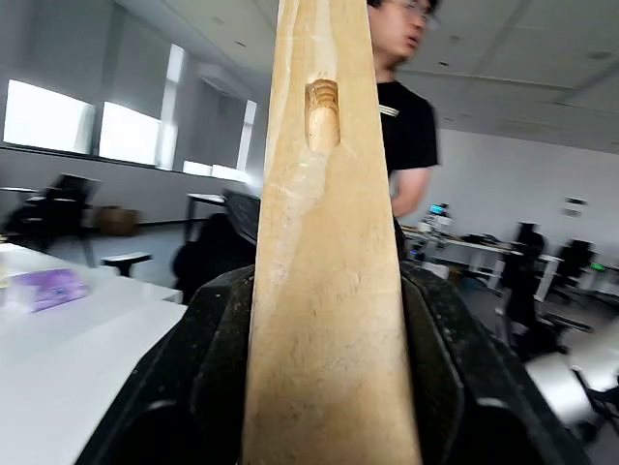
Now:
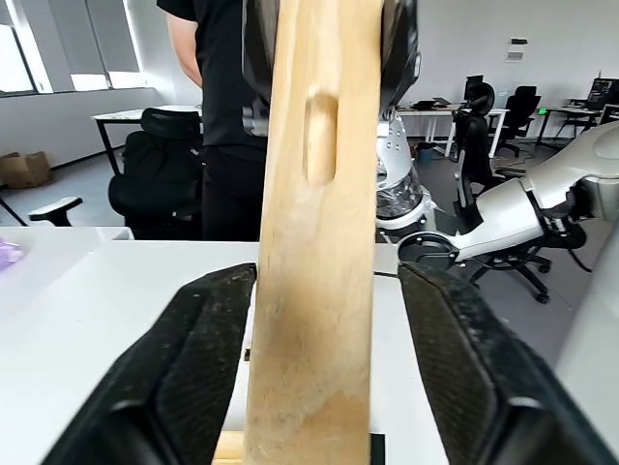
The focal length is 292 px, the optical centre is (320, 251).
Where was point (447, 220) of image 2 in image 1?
hidden
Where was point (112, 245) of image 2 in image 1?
[160, 304]
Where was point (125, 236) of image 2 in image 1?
[173, 298]
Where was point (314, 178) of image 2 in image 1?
moved
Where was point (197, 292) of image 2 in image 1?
on the gripper
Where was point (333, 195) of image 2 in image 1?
moved
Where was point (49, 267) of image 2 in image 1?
[101, 311]
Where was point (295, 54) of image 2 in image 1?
moved
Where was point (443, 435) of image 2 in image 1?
on the gripper
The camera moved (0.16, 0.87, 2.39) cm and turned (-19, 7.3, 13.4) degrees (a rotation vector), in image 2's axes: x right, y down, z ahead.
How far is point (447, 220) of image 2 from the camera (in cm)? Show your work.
Match in image 1: hidden, so can't triangulate
Estimated depth ≈ 34.0 cm
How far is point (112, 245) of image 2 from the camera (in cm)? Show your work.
Match in image 1: (160, 304)
Lens distortion: small
Corrected for the turn = (160, 304) rotated by (19, -7.3, -13.4) degrees = (120, 250)
Parallax in x = 120 − 112 = 8 px, too small to triangulate
Estimated depth ≈ 71.5 cm
